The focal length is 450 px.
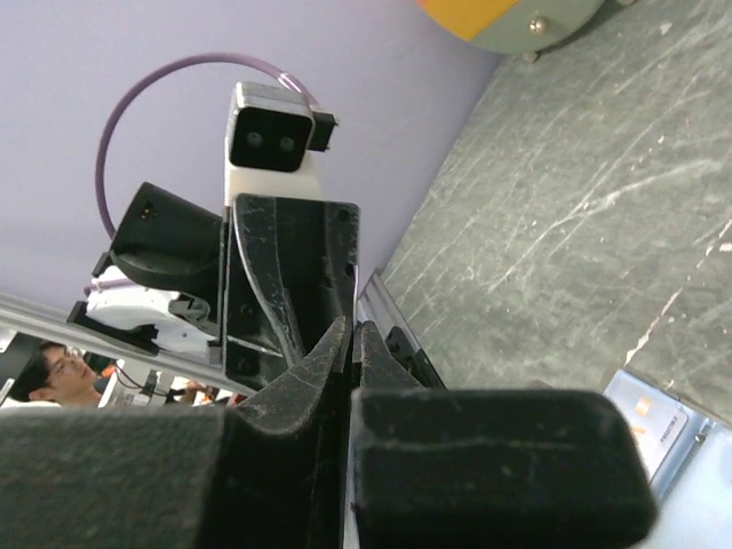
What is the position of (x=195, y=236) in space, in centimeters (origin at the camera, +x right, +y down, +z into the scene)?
(-12.5, -2.4, 31.2)

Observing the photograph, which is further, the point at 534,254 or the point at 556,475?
the point at 534,254

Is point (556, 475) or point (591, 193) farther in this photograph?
point (591, 193)

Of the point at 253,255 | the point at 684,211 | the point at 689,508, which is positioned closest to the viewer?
the point at 253,255

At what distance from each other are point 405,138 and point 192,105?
338 millimetres

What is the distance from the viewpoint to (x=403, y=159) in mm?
778

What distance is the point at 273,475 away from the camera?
1.87 inches

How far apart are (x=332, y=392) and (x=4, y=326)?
80.0 cm

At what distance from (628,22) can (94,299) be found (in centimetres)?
66.0

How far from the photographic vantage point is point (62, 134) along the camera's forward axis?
2.085 feet

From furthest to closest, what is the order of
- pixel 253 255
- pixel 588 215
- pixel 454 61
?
pixel 454 61 > pixel 588 215 > pixel 253 255

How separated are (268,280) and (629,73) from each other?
442 millimetres

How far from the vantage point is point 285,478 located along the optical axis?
5.1cm

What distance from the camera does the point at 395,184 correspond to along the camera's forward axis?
0.791m

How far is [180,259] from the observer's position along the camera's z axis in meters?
0.308

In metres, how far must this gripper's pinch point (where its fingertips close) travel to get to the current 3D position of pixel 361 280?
0.695

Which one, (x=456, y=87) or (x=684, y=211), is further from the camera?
(x=456, y=87)

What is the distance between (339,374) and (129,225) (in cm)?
26.4

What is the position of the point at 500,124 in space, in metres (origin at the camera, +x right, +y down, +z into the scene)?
(0.183, -0.214, 0.651)

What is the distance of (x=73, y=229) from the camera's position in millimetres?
680

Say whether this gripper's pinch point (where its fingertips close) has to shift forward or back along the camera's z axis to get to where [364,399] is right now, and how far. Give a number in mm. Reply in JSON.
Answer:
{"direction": "back", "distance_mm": 115}

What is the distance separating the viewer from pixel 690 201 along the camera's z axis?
13.45 inches

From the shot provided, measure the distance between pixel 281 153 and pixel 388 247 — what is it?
582 millimetres

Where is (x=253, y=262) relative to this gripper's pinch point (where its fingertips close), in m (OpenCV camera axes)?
(-0.057, -0.021, 0.073)

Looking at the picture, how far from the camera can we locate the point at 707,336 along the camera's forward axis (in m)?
0.294

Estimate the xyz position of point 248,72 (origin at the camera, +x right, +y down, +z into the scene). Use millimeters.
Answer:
(-183, -289, 650)

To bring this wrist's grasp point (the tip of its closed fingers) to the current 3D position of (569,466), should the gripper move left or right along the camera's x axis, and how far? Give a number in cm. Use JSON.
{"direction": "right", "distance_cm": 1.6}
